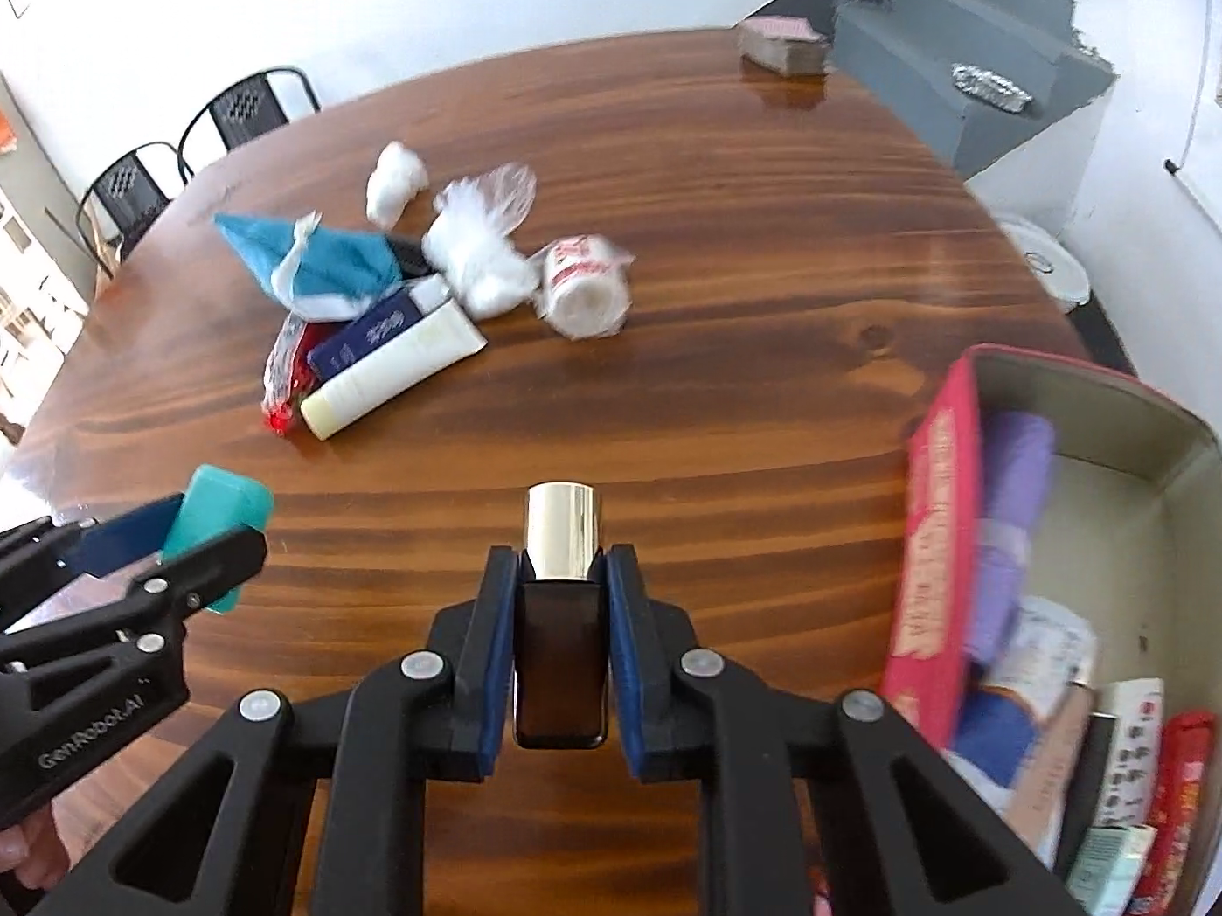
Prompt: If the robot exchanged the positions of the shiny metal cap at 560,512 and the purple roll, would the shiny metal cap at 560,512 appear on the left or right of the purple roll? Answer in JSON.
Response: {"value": "right"}

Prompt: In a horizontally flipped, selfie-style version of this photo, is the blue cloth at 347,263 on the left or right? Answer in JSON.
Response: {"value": "right"}

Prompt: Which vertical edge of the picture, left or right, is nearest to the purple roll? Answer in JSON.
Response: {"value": "right"}

